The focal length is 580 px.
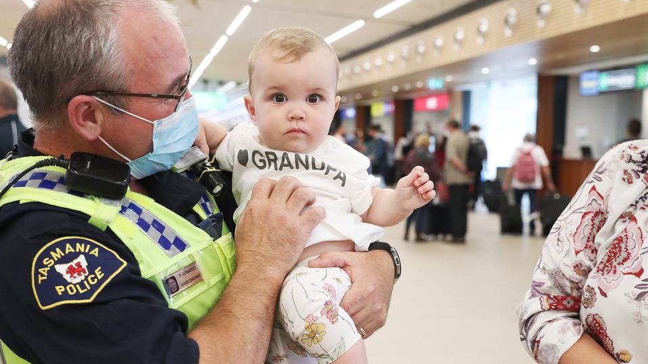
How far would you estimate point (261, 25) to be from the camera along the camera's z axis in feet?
41.0

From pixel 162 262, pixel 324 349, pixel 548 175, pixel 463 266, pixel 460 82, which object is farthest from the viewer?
pixel 460 82

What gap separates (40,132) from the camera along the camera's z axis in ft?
3.88

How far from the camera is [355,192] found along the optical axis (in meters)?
1.57

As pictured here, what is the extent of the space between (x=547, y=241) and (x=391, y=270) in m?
0.41

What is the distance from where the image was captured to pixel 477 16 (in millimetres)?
10319

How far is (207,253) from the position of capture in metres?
1.16

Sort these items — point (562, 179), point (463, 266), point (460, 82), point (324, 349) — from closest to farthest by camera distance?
point (324, 349)
point (463, 266)
point (562, 179)
point (460, 82)

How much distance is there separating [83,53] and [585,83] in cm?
1500

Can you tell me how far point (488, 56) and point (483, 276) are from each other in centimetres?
556

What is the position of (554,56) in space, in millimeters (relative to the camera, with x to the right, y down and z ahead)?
(4290, -2333, 10966)

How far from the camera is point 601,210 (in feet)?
4.84

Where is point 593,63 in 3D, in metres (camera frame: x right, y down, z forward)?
(5.80, -2.55, 12.70)

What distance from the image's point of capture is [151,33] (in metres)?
1.11

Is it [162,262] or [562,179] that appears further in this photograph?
[562,179]

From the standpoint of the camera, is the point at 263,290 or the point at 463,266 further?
the point at 463,266

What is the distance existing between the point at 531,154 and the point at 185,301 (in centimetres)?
958

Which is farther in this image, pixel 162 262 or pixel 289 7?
pixel 289 7

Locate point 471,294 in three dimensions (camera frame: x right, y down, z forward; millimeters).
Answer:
(1449, 1106, 5731)

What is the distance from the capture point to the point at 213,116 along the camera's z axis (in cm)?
2297

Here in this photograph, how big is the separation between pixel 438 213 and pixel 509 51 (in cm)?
325

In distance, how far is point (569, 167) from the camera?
1278 cm

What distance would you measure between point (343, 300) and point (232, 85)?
25523 millimetres
